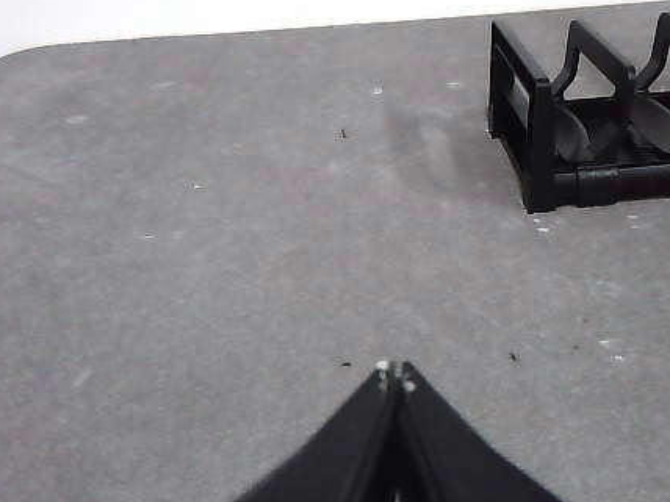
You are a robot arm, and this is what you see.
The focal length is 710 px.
[request] Which is further into the scene, the rack or the spot at pixel [403, 454]?
[reply] Looks like the rack.
[request] Next: the spot at pixel [174, 393] or the spot at pixel [166, 132], which is closer to the camera?
[reply] Should be the spot at pixel [174, 393].
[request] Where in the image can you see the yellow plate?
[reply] No yellow plate in view, so I can't say.
